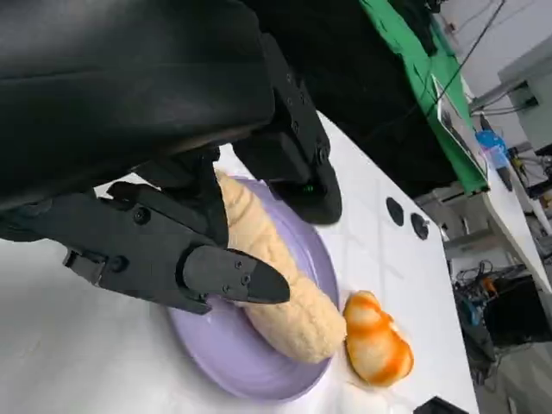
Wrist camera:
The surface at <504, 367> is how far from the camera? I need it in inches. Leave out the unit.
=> 96.3
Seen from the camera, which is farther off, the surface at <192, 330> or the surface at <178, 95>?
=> surface at <192, 330>
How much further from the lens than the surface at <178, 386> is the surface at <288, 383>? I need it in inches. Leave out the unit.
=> 1.8
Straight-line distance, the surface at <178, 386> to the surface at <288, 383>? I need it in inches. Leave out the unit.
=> 3.7
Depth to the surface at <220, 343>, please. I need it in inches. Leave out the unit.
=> 10.6
